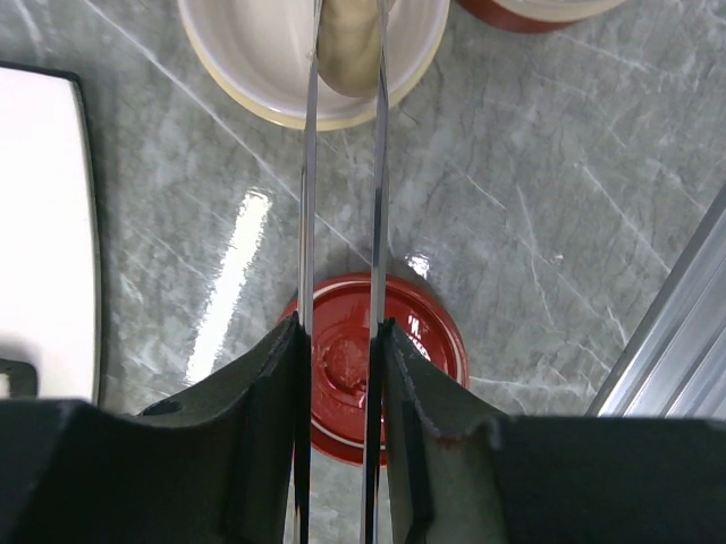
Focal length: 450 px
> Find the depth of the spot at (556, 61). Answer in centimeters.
24.0
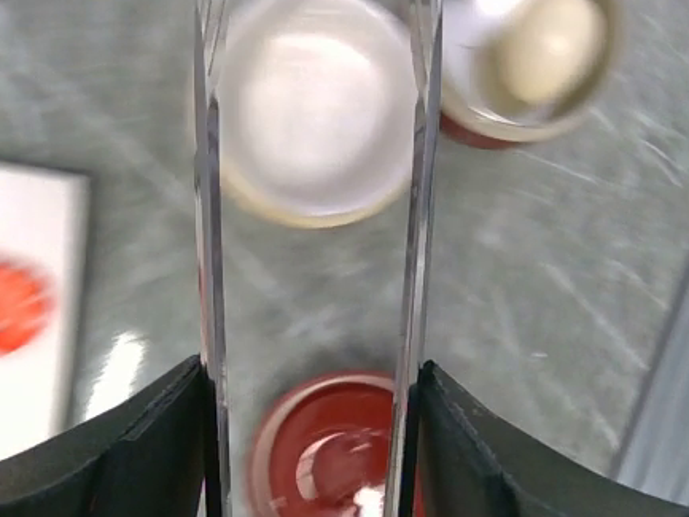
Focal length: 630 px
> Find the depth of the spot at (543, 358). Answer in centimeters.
38.0
